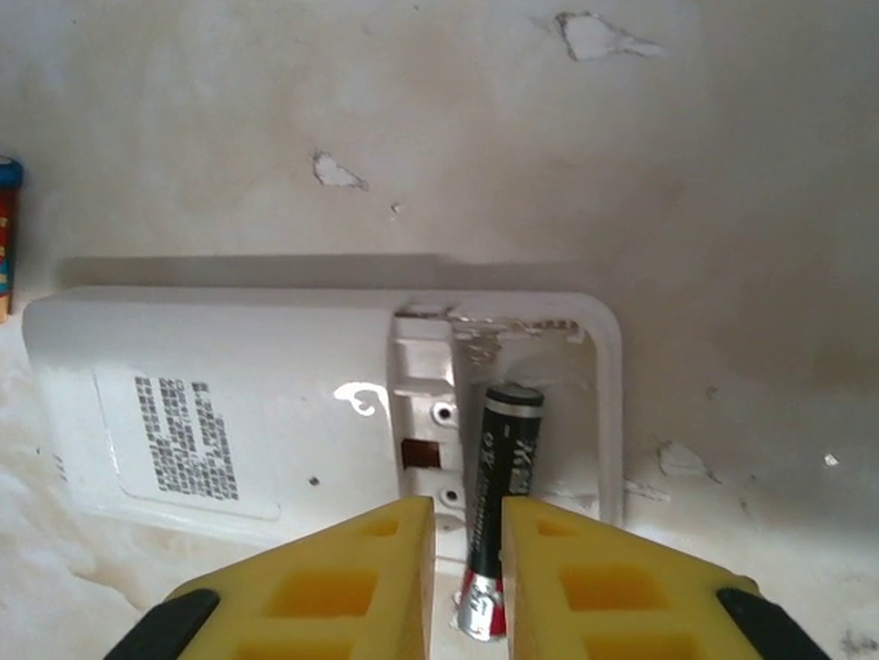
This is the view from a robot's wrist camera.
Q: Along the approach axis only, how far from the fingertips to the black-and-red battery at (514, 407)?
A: 0.5 in.
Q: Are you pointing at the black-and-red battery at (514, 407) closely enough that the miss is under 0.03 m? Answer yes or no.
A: Yes.
